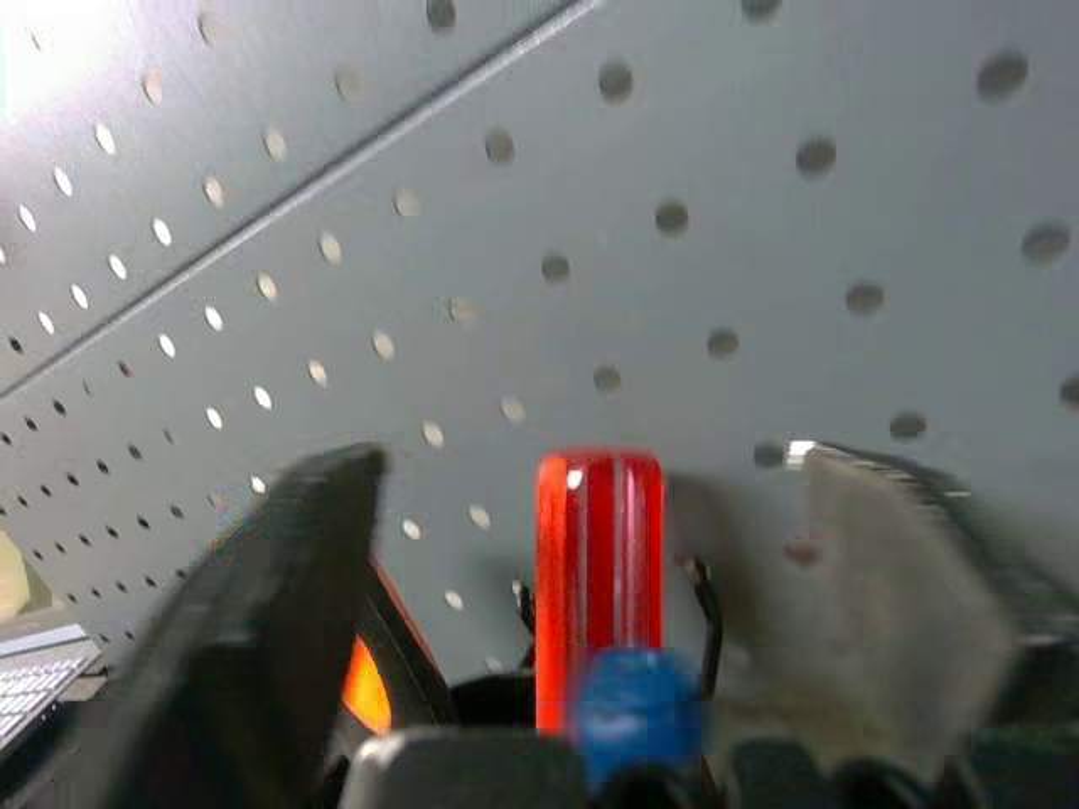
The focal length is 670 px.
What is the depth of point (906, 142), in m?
0.101
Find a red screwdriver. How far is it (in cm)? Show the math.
Location: (599, 557)
Edge pixels: (535, 590), (663, 590)
Apparent span = 663 - 535 = 128 px
True span ≈ 2.4 cm
Distance = focal length × true span / apparent span = 670 × 2.4 / 128 = 12.6 cm
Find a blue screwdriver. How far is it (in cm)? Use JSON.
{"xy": [631, 708], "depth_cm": 10.5}
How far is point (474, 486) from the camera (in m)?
0.170
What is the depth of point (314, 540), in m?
0.075
